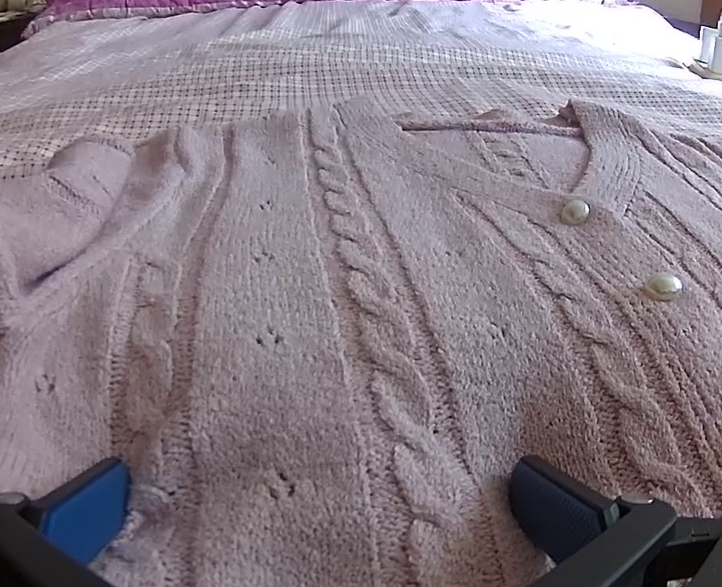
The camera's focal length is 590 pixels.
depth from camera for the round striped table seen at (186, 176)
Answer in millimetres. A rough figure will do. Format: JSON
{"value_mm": null}

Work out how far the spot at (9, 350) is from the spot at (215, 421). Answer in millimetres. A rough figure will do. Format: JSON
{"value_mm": 75}

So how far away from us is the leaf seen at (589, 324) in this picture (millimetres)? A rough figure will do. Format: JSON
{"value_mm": null}

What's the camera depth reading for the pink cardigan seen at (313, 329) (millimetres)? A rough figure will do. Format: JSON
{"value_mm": 180}

